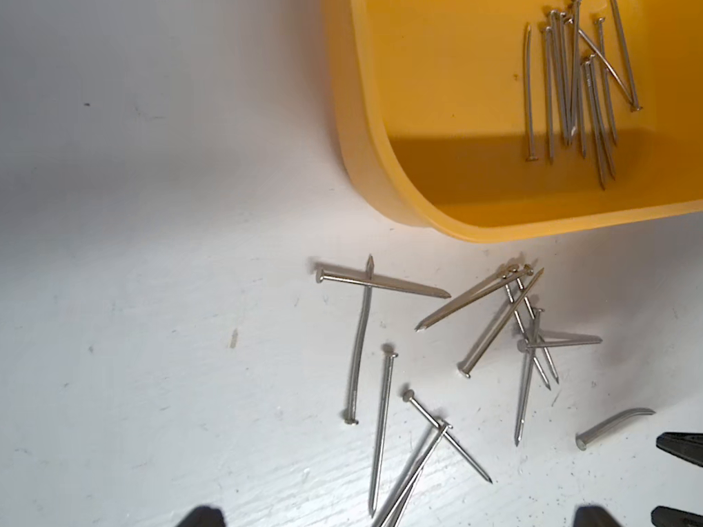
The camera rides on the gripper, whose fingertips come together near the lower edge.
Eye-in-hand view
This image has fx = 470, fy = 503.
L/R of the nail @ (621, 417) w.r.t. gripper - right
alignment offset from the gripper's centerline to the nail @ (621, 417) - right by 14.2 cm / down by 13.4 cm
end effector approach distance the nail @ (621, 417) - 16.7 cm
